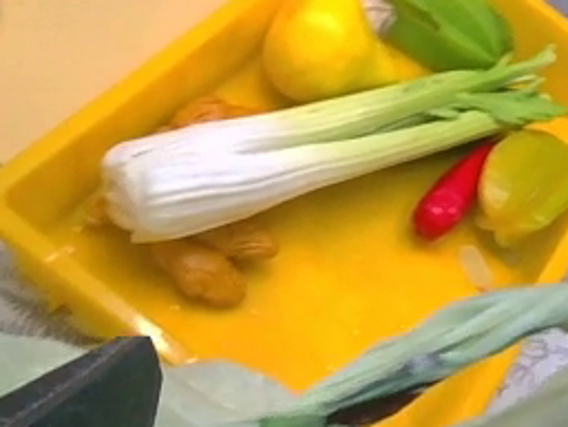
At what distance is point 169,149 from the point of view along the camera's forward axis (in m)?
0.44

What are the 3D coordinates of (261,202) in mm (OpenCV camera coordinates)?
(-10, -5, 452)

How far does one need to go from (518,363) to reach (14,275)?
282mm

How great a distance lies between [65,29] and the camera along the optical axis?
54.2 cm

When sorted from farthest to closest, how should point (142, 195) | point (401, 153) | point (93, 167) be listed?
point (401, 153)
point (93, 167)
point (142, 195)

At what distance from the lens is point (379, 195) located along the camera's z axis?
534 millimetres

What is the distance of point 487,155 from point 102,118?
0.23 metres

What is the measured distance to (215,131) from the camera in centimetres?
45.7

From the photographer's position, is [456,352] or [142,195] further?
[142,195]

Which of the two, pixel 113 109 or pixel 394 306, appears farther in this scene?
pixel 394 306

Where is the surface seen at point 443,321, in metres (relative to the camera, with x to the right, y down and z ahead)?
(0.025, 0.017, 0.135)

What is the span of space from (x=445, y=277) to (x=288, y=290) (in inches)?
3.89

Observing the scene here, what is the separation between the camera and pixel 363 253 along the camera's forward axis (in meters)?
0.51

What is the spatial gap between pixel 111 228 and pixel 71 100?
8.7 centimetres

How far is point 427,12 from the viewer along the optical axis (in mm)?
579

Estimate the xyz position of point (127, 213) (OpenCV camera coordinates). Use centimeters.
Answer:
(-7.4, 0.1, 43.4)

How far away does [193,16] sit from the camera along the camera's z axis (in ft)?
1.88

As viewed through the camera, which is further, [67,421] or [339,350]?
[339,350]

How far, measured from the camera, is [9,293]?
45.2 cm

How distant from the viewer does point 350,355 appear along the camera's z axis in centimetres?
47.4

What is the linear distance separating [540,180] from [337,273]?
0.454 feet

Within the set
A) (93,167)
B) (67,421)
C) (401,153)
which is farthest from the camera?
(401,153)
